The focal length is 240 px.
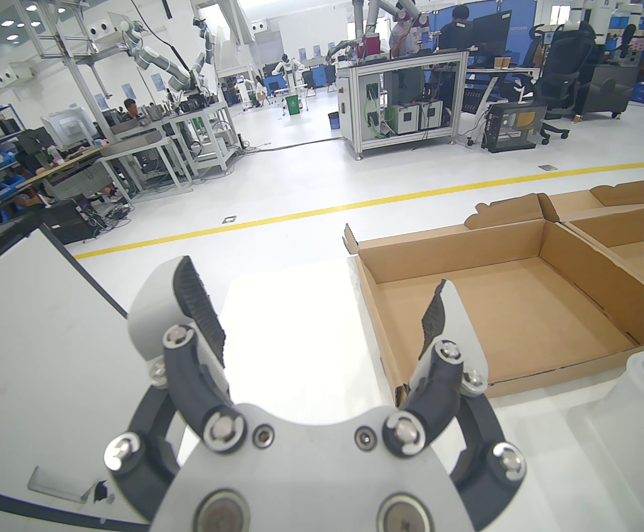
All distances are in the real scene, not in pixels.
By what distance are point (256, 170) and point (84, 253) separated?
7.054 feet

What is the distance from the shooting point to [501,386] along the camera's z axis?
0.231m

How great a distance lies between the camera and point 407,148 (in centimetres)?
285.4

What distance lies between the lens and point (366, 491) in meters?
0.048

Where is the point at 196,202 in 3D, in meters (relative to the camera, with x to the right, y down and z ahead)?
(-1.360, -0.773, 2.758)

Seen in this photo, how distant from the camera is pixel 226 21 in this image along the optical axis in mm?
3516

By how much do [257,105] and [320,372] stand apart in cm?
721.3

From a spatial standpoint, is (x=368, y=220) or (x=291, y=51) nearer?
(x=368, y=220)

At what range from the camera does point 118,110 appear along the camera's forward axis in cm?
357.5

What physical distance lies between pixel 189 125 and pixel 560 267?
4.558 meters

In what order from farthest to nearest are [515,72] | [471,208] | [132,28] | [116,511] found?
1. [132,28]
2. [515,72]
3. [471,208]
4. [116,511]

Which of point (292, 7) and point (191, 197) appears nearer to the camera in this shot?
point (191, 197)

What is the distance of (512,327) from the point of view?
1.011 ft

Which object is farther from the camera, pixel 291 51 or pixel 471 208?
pixel 291 51

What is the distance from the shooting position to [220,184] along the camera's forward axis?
10.107 ft

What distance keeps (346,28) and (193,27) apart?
285.9cm

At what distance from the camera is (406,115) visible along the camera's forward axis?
2662 mm

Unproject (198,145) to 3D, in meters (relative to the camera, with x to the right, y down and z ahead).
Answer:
(-1.740, -1.865, 3.539)

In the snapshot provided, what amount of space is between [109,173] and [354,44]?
135.12 inches

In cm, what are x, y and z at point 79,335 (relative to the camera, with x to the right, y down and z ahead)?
(-44.4, 12.5, 42.9)

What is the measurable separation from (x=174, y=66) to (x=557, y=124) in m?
4.745

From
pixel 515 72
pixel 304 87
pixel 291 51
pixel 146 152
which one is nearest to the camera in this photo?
pixel 515 72

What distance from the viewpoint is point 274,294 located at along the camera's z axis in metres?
0.435
